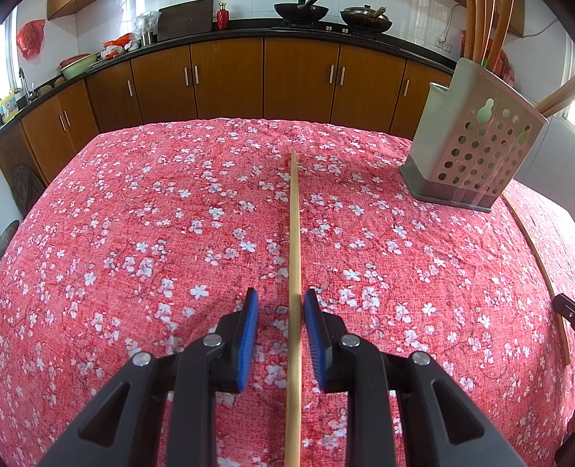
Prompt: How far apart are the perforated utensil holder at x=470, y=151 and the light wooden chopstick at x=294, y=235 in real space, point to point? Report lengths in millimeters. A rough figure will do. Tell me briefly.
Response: My estimate is 179 millimeters.

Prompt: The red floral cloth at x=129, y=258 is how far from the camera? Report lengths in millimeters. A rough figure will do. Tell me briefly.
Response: The depth is 140 millimeters.

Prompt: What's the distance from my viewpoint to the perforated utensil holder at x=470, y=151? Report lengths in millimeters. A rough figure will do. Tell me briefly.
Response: Around 156 millimeters.

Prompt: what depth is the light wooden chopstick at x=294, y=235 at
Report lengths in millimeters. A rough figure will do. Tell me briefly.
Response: About 160 millimeters.

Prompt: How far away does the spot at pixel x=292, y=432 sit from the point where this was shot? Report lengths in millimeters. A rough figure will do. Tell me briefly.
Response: 82 millimeters, roughly.

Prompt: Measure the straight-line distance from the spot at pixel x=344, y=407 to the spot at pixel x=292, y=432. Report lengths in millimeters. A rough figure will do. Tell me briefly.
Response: I get 30 millimeters.

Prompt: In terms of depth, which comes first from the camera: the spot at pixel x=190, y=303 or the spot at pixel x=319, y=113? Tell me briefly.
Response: The spot at pixel x=190, y=303 is closest.

